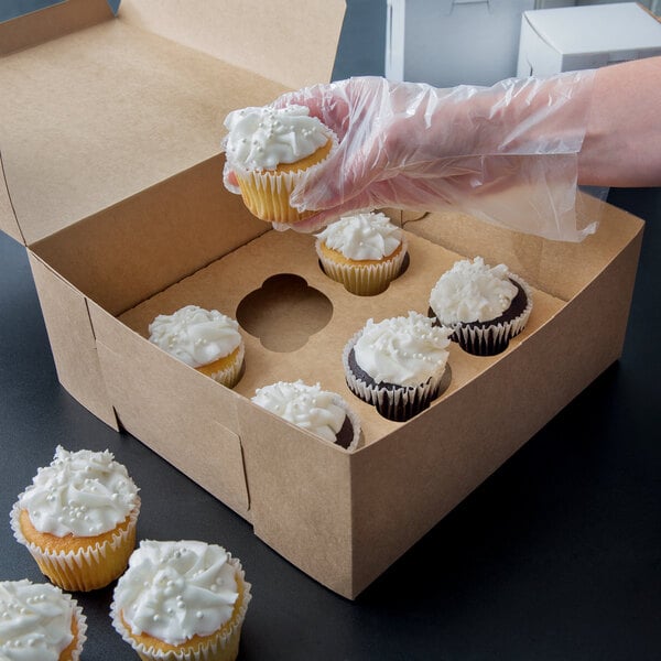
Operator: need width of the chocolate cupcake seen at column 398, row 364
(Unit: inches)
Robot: ~2.8 in
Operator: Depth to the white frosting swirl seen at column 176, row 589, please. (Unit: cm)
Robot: ~76.5 cm
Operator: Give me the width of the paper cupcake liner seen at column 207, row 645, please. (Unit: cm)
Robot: ~6.0 cm
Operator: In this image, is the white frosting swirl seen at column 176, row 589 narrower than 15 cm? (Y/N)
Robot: Y
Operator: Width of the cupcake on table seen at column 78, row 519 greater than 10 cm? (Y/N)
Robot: N
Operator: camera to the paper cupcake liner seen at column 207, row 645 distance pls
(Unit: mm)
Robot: ~761 mm
